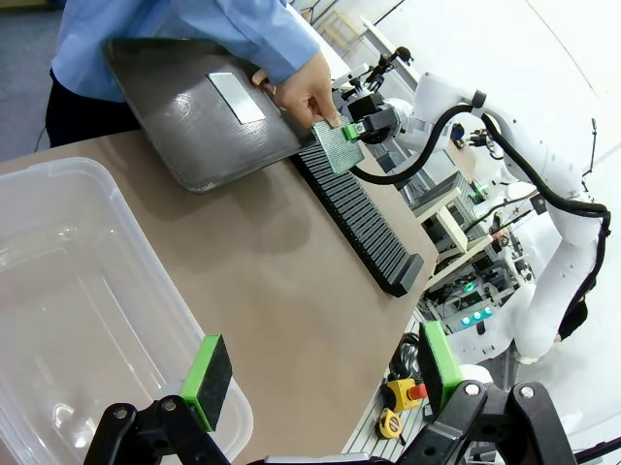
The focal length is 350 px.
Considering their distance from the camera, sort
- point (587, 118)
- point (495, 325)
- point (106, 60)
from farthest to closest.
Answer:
point (587, 118)
point (495, 325)
point (106, 60)

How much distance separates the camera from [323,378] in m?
0.523

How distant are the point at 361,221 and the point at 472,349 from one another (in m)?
0.493

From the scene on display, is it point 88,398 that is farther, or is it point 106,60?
point 106,60

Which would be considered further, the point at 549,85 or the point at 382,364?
the point at 549,85

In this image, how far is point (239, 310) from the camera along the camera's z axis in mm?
483

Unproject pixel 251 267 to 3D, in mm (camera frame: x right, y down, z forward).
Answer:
(-90, 47, 538)

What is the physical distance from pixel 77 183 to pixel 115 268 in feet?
0.347

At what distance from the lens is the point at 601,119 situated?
283.1cm

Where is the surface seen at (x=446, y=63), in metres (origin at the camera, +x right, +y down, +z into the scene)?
(1.509, -1.929, 3.362)

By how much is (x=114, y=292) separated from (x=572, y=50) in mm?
4463

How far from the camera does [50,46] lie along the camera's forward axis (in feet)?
4.744

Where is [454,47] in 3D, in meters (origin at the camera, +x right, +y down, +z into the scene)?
(1.587, -2.091, 3.257)

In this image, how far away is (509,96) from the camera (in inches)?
126.59

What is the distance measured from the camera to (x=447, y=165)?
363.4cm

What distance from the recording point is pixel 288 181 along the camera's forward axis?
0.722 metres

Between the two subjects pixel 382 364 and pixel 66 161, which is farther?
pixel 382 364

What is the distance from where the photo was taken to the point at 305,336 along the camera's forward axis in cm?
54.3

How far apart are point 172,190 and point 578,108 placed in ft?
13.924

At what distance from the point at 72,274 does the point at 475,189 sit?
9.973 feet

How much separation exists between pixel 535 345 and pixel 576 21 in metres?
4.037

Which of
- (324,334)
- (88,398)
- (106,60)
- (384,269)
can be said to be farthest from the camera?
(384,269)

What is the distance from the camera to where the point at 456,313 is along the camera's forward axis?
292.3 centimetres
